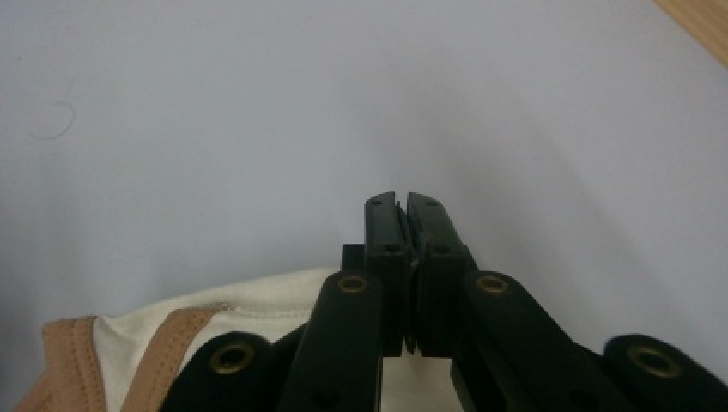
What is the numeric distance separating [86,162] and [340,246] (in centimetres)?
11.9

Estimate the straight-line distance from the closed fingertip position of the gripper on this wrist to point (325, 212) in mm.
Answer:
48

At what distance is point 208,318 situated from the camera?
113 mm

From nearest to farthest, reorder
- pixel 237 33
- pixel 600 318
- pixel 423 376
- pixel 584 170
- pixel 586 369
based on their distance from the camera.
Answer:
pixel 586 369, pixel 423 376, pixel 600 318, pixel 584 170, pixel 237 33

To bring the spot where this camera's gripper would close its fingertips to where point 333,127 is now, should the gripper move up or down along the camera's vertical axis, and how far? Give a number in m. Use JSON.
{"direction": "up", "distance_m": 0.042}

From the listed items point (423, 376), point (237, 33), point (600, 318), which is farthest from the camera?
point (237, 33)

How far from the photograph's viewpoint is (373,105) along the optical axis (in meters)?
0.175

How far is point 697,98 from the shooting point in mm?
177

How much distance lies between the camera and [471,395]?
0.069 metres

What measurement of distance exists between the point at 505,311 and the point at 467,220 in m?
0.090

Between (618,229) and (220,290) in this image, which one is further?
(618,229)

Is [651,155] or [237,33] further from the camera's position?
[237,33]

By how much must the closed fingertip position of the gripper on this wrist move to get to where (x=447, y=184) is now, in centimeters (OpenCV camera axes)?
(2.7, -1.5, 4.6)

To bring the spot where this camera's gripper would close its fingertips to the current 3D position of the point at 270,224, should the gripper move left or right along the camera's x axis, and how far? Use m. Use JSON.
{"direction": "left", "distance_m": 0.046}

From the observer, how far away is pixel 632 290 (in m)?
0.141

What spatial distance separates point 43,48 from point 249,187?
0.137m

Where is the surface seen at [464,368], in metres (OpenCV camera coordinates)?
(0.020, 0.032, 0.073)

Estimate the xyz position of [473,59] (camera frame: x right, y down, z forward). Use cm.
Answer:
(5.5, -7.3, 18.6)

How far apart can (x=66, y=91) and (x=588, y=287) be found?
0.246 meters

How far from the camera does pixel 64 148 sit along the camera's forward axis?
0.165 metres

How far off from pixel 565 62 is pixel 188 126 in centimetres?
18.6

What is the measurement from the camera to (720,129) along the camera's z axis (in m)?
0.170

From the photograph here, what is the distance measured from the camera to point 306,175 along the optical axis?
160mm

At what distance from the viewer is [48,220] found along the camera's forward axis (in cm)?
15.2

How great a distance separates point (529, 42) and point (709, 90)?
8.7 centimetres

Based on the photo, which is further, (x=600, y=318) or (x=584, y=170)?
(x=584, y=170)

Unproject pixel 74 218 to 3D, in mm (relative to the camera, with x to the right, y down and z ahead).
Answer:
(-118, 5, 152)
